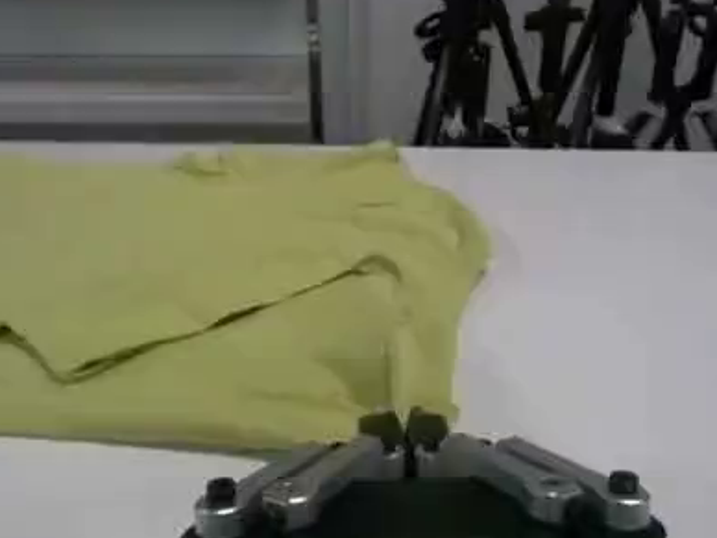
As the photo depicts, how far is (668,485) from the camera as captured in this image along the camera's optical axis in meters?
0.203

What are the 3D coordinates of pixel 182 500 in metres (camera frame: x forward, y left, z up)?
(0.207, 0.060, -0.078)

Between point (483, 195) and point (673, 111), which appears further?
point (673, 111)

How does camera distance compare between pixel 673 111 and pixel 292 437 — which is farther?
pixel 673 111

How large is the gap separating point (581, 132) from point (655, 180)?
672 mm

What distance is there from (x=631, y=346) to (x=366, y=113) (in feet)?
4.176

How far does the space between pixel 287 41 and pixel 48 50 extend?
1.719 ft

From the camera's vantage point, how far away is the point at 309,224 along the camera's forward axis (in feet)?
1.310

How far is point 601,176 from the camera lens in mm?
486

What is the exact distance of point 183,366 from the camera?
0.271 meters

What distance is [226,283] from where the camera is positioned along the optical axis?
1.085ft

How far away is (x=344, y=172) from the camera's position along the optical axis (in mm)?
500

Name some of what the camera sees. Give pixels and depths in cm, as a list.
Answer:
- shirt (121, 285): 33.4 cm

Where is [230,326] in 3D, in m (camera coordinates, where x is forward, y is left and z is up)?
(0.300, 0.062, -0.028)

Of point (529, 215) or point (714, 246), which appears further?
point (529, 215)

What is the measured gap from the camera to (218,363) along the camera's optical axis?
0.272 metres

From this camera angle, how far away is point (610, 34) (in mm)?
1069

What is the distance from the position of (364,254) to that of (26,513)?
0.208 m
